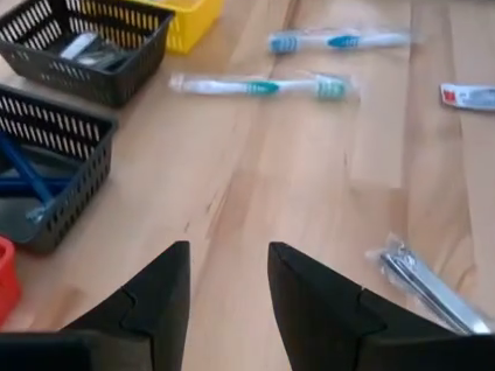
[INFO] fingers to the black bin @ (71, 127) forward along the gripper's axis: 20.2 centimetres
[INFO] the black bin @ (71, 127) height off gripper centerline, wrist view: Up: 0.4 centimetres
